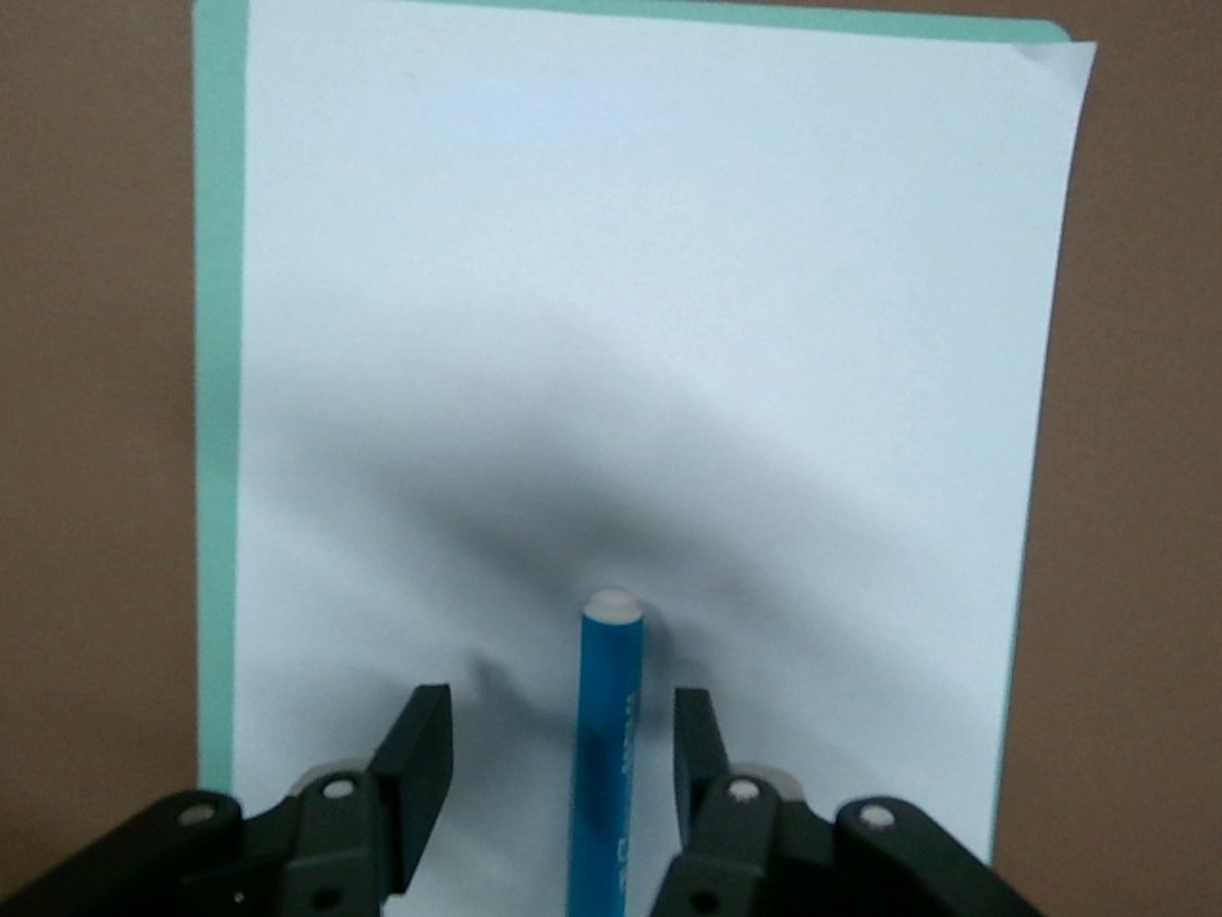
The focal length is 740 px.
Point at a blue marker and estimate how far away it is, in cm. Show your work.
Position in the image: (608, 755)
Edge pixels: (575, 752), (633, 755)
Size in pixels = √((633 - 575)² + (755 - 752)²) = 58 px
Actual size ≈ 1.5 cm
Depth = focal length × actual size / size in pixels = 740 × 1.5 / 58 = 19.1 cm
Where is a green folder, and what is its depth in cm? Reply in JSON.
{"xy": [218, 476], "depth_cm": 19.6}
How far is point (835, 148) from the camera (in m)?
0.19
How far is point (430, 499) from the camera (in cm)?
19.7
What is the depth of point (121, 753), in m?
0.20
